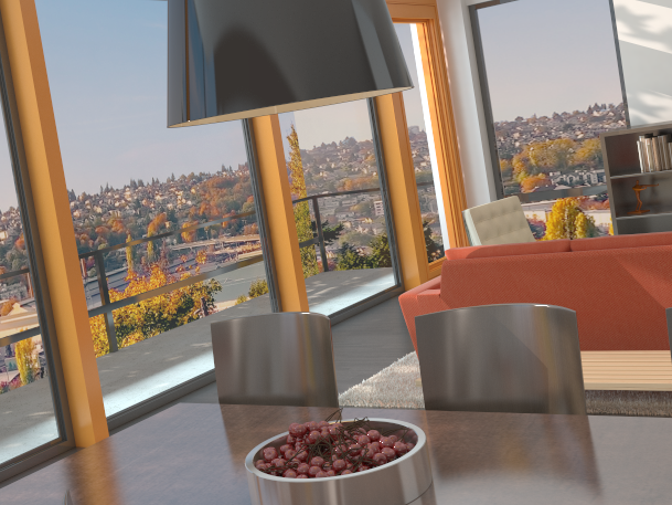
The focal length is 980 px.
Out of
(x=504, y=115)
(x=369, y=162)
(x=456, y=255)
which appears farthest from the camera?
(x=504, y=115)

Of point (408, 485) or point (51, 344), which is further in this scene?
point (51, 344)

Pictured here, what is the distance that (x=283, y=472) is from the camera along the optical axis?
2.28m

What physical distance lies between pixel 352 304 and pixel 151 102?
2794 mm

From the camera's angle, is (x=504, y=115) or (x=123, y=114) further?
(x=504, y=115)

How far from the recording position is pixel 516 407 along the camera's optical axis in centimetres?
286

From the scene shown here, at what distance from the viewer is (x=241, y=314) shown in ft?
23.0

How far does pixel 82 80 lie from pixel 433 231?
4533 millimetres

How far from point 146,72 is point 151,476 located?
419 cm

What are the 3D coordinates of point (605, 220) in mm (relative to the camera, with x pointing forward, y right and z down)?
(9579, 2567, -314)

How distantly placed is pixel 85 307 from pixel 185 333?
112 centimetres

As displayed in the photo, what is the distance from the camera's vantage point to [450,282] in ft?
16.5

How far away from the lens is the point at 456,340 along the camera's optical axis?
9.53ft

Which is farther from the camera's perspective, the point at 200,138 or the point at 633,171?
the point at 633,171

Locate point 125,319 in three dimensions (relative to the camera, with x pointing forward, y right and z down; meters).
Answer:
(6.01, -1.30, 0.42)

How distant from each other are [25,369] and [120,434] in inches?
99.2

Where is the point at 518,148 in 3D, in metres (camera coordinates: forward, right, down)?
(9.88, 1.81, -1.04)

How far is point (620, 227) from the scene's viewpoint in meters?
8.85

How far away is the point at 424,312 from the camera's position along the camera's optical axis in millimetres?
5178

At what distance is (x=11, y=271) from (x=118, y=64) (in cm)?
158

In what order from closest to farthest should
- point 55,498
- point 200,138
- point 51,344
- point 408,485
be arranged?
point 408,485 → point 55,498 → point 51,344 → point 200,138

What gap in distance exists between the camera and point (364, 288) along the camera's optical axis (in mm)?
8522

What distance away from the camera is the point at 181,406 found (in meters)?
3.28
